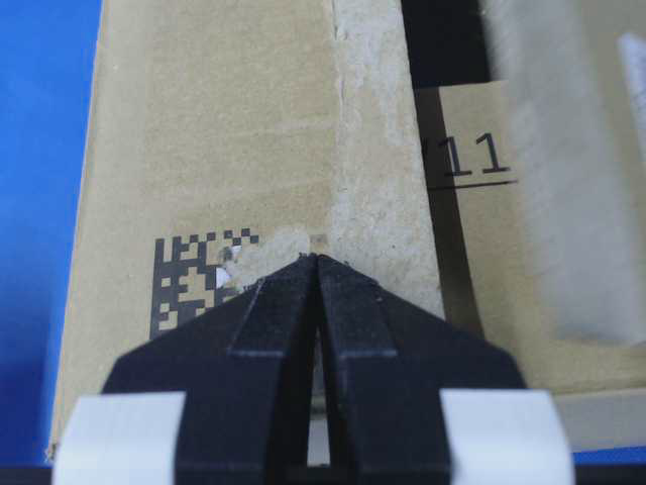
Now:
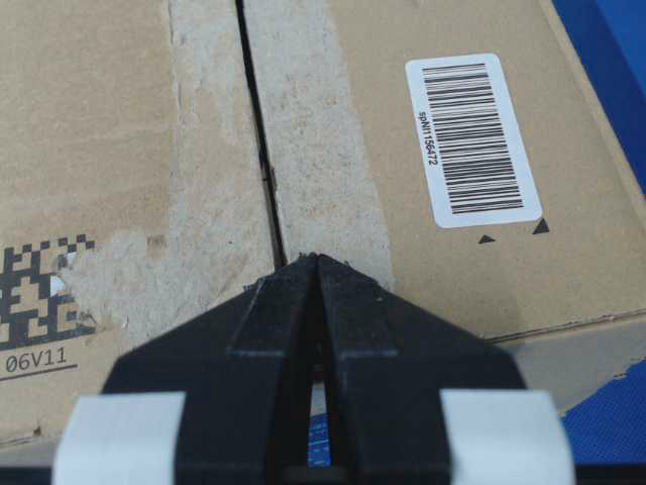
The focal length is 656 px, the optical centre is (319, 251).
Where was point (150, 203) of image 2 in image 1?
[314, 201]
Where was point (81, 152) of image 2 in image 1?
[245, 145]
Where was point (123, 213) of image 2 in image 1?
[287, 210]
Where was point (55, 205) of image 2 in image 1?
[219, 197]
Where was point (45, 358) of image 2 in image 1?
hidden
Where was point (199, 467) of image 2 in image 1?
on the gripper
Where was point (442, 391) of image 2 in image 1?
on the gripper
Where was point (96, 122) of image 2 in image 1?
[259, 116]
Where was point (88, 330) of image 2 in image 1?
hidden
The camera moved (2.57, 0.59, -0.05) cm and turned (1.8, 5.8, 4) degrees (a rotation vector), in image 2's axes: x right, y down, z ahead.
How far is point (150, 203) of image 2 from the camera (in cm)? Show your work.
Match in image 1: (314, 201)
Lens distortion: small
Without the rotation = (314, 201) rotated by (-1.8, -5.8, -4) degrees = (245, 224)
Disparity in x = 245 - 150 = 95 px
Pixels from centre = 245 - 319 = -74 px
Depth = (focal length · move right - pixels from centre · move ahead) / disparity = (656 · 2.57 - (-74) · (-0.05)) / 95 = (1685.92 - 3.7) / 95 = 1682.22 / 95 = 17.7 cm
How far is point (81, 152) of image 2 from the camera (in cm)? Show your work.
Match in image 1: (245, 145)
Lens distortion: small
Without the rotation = (245, 145) rotated by (-1.8, -5.8, -4) degrees = (171, 172)
Disparity in x = 171 - 81 = 90 px
Pixels from centre = 171 - 319 = -148 px
Depth = (focal length · move right - pixels from centre · move ahead) / disparity = (656 · 2.57 - (-148) · (-0.05)) / 90 = (1685.92 - 7.4) / 90 = 1678.52 / 90 = 18.7 cm
